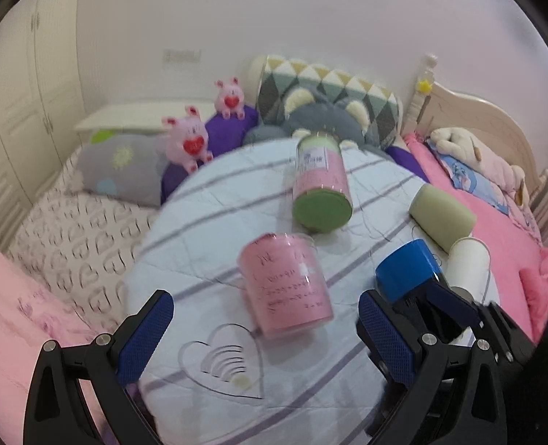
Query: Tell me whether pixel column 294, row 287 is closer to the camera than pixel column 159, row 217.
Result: Yes
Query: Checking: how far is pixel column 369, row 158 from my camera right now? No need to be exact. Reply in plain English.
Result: 42 centimetres or so.
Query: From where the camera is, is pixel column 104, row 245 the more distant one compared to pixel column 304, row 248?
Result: Yes
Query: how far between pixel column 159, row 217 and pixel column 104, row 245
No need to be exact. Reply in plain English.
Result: 63 centimetres
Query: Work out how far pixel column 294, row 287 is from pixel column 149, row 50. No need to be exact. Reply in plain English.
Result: Looks like 151 centimetres.
